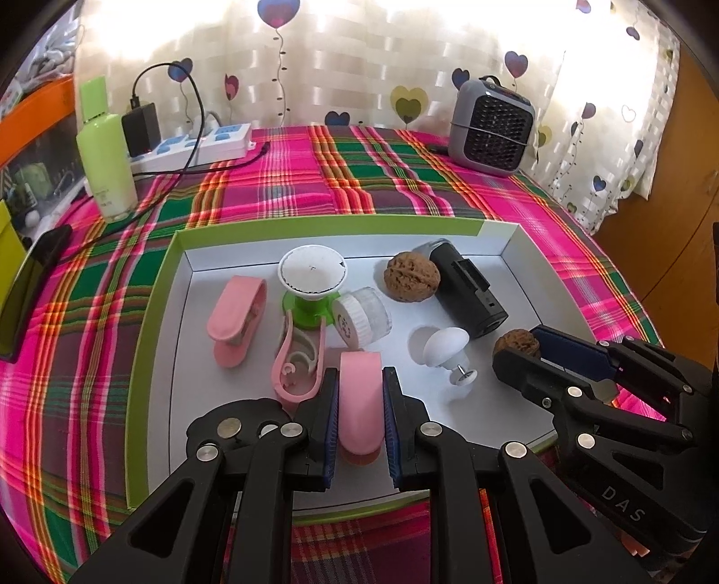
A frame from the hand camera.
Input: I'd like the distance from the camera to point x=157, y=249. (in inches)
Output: 6.6
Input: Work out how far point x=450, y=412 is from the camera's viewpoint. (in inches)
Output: 5.0
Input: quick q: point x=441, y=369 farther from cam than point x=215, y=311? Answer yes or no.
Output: yes
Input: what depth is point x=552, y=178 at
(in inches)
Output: 20.8
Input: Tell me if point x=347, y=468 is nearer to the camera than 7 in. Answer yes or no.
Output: yes
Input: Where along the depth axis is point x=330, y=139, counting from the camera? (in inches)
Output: 12.9
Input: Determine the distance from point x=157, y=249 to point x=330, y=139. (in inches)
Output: 10.6
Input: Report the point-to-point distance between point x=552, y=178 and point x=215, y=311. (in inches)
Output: 30.6
